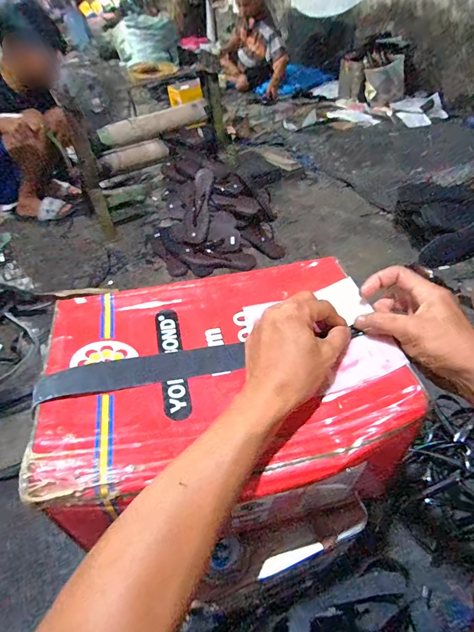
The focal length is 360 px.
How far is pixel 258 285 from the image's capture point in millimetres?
457

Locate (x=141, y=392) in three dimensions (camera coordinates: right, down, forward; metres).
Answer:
(-0.092, 0.075, 0.352)

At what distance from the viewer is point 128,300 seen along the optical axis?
43.6 cm

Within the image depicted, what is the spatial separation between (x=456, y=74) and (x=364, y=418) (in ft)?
8.307

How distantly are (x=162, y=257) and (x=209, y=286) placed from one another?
0.955 m

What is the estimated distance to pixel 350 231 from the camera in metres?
1.413

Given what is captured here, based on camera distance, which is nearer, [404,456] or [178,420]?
[178,420]

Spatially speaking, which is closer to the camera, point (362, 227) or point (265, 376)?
point (265, 376)

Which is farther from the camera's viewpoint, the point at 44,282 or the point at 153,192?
the point at 153,192

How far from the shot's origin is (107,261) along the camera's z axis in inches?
53.46

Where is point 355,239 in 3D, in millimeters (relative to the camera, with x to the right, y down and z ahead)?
(459, -295, 1403)

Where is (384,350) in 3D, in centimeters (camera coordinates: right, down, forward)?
(14.5, 3.4, 35.7)

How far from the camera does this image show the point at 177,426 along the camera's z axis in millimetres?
330

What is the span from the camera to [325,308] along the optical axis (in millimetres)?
349

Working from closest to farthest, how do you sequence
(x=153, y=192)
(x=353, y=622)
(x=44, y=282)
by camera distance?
1. (x=353, y=622)
2. (x=44, y=282)
3. (x=153, y=192)

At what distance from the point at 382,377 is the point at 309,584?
447 mm

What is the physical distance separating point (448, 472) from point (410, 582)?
20.8 cm

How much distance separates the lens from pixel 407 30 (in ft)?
7.225

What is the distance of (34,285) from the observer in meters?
1.219

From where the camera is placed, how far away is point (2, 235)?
142.1 centimetres

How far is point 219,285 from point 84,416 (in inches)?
8.45

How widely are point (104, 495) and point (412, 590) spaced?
57.9 cm

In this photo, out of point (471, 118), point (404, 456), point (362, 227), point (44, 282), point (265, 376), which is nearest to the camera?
point (265, 376)
